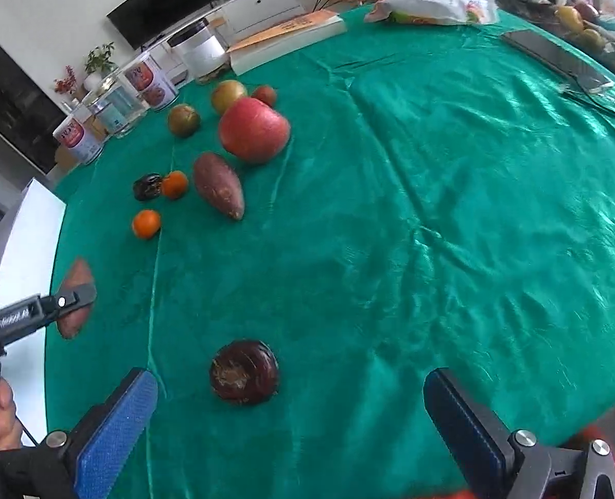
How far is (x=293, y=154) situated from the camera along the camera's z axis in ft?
0.984

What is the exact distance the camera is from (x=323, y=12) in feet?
1.551

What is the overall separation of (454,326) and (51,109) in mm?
3647

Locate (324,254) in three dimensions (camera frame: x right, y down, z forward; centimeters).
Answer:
(1.2, 0.4, 22.6)

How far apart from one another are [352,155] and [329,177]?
0.101ft

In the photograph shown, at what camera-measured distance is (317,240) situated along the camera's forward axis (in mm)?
234

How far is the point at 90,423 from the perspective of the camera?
0.211 feet

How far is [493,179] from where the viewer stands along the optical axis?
0.209m

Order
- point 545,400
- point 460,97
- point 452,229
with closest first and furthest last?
point 545,400
point 452,229
point 460,97

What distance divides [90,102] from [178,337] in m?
0.564

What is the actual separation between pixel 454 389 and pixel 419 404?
7.4cm

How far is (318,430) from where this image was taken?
0.162 metres

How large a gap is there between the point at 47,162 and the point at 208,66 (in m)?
3.473

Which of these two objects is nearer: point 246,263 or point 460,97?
point 246,263

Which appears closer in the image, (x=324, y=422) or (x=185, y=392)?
(x=324, y=422)

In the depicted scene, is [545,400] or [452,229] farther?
[452,229]

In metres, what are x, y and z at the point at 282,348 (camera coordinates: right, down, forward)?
(-0.016, 0.064, 0.198)

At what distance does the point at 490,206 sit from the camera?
0.650 feet

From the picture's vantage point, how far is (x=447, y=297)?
178 mm

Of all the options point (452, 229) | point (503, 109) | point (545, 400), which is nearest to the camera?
point (545, 400)

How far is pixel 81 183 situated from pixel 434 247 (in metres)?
0.657

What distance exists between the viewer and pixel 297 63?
16.72 inches

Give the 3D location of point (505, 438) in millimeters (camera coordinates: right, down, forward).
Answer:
(55, 49, 63)
